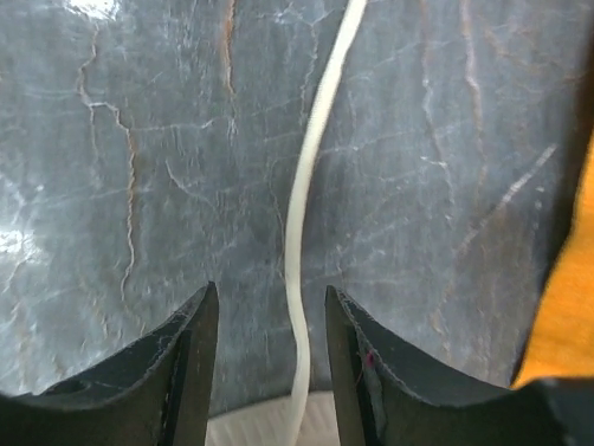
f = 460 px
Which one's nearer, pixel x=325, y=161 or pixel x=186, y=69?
Pixel x=186, y=69, it seems.
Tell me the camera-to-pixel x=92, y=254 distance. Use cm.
About 13.8 cm from the camera.
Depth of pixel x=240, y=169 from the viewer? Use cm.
15.1 cm, roughly.
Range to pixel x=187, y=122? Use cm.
Somewhere near 14.0 cm.
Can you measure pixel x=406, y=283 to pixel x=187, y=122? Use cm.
10.9 cm or so.
